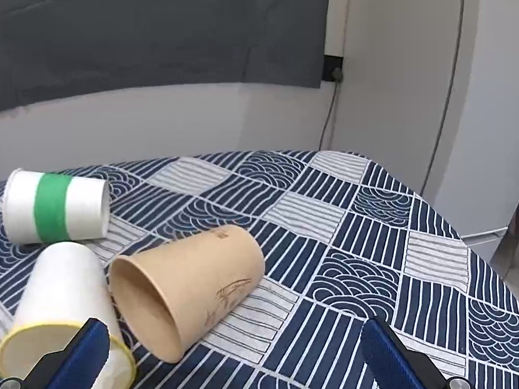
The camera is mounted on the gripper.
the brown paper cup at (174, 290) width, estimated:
57 millimetres.
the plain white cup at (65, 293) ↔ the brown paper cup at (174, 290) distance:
58 millimetres.
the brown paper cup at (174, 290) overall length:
96 millimetres.
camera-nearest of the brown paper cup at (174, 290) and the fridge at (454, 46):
The brown paper cup.
